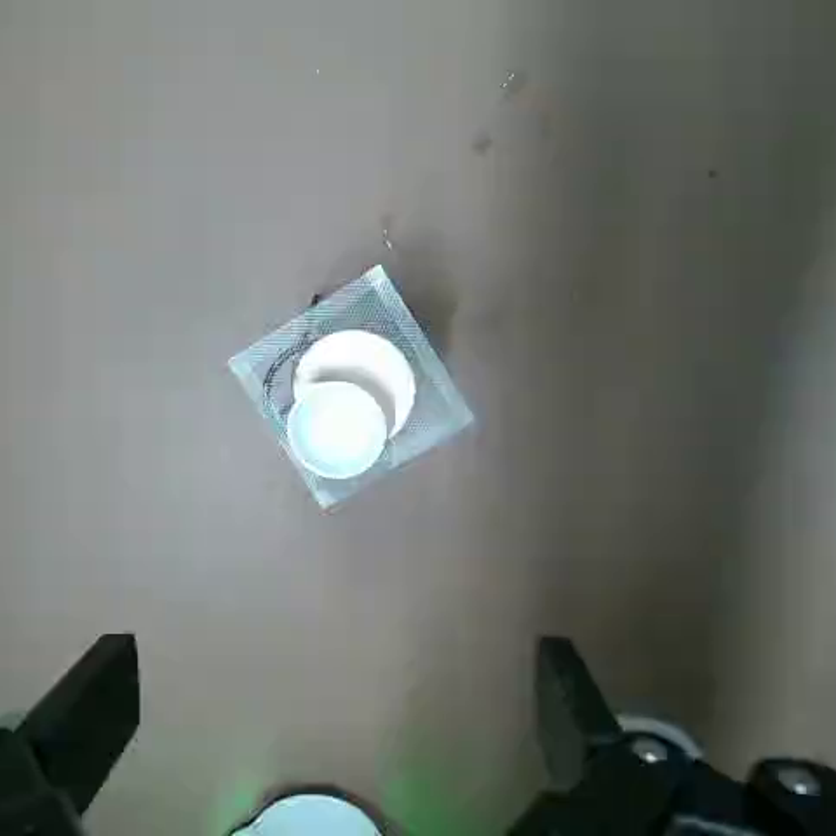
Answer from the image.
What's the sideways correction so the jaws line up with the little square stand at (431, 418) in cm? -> Right 4.0 cm.
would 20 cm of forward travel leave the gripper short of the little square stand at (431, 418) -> Yes.
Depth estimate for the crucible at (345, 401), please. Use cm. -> About 45.0 cm.
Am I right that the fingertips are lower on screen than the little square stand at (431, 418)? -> Yes.
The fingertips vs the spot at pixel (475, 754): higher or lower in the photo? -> Higher.
